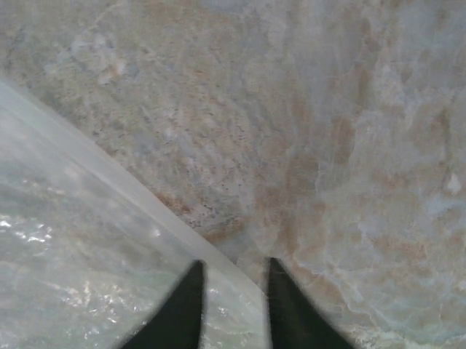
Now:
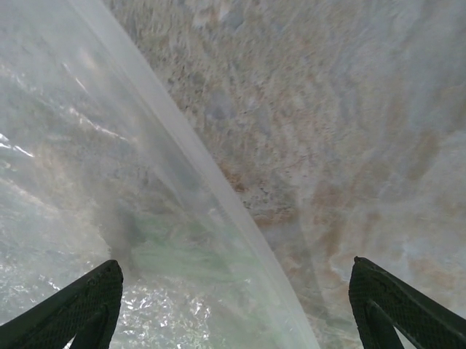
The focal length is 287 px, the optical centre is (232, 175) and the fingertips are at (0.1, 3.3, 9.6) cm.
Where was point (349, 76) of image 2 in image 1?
[246, 90]
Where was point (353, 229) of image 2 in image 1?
[304, 222]
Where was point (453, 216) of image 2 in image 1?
[394, 187]
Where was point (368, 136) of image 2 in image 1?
[284, 135]
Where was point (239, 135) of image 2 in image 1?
[169, 163]
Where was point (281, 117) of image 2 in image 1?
[199, 139]
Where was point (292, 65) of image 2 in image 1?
[192, 93]
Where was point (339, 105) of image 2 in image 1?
[247, 116]
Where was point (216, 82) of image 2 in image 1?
[134, 124]
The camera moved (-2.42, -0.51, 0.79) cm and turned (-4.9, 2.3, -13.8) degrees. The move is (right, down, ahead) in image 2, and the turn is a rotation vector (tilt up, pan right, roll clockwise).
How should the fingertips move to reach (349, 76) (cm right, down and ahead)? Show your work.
Match in image 1: (246, 90)
Lens distortion: small
Corrected for the turn = (246, 90) rotated by (4.9, -2.3, 13.8) degrees = (258, 68)
Parallax in x = 258 - 349 = -91 px
Pixels from centre = 258 - 232 = 26 px
Depth = (focal length × move right - pixels from centre × move ahead) / parallax = (287 × (-2.42) - 26 × 0.79) / (-91) = (-694.54 - 20.54) / (-91) = -715.08 / (-91) = 7.9 cm
Right of the camera = (x - centre x) × depth / focal length = (349 - 232) × 7.9 / 287 = 3.2 cm
Down from the camera = (y - centre y) × depth / focal length = (76 - 175) × 7.9 / 287 = -2.7 cm
From the fingertips = (right, down, depth) - fingertips = (3.2, -2.7, 7.9) - (0.1, 3.3, 9.6) = (3.1, -6.0, -1.7) cm
Would closing now pinch that exact spot? no
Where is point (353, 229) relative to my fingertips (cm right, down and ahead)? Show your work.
Match in image 1: (304, 222)
Lens distortion: small
Corrected for the turn = (304, 222) rotated by (4.9, -2.3, 13.8) degrees = (281, 211)
Parallax in x = 281 - 353 = -72 px
Pixels from centre = 281 - 232 = 49 px
Depth = (focal length × move right - pixels from centre × move ahead) / parallax = (287 × (-2.42) - 49 × 0.79) / (-72) = (-694.54 - 38.71) / (-72) = -733.25 / (-72) = 10.2 cm
Right of the camera = (x - centre x) × depth / focal length = (353 - 232) × 10.2 / 287 = 4.3 cm
Down from the camera = (y - centre y) × depth / focal length = (229 - 175) × 10.2 / 287 = 1.9 cm
From the fingertips = (right, down, depth) - fingertips = (4.3, 1.9, 10.2) - (0.1, 3.3, 9.6) = (4.2, -1.4, 0.6) cm
Would closing now pinch that exact spot? maybe
